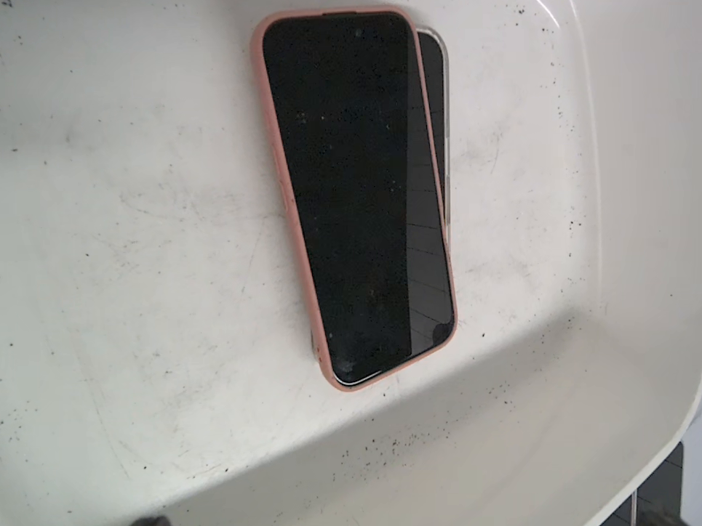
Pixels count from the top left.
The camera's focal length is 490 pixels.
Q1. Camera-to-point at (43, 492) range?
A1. about 18.5cm

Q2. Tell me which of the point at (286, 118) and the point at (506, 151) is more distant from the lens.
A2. the point at (506, 151)

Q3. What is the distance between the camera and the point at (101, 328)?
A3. about 18.8cm

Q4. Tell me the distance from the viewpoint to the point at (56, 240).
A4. about 17.8cm

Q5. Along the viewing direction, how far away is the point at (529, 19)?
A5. about 27.7cm

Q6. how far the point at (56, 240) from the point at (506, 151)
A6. about 22.5cm

